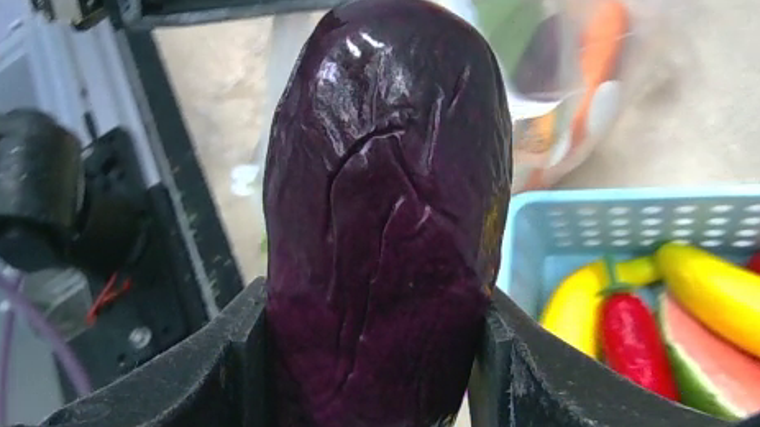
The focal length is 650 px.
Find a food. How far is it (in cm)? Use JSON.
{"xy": [389, 153], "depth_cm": 9.9}
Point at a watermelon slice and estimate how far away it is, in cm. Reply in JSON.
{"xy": [729, 383], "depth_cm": 30.0}
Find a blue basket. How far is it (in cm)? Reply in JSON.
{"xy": [560, 230], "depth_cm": 34.3}
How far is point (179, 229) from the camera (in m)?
0.491
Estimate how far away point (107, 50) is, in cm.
58.4
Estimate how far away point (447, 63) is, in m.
0.099
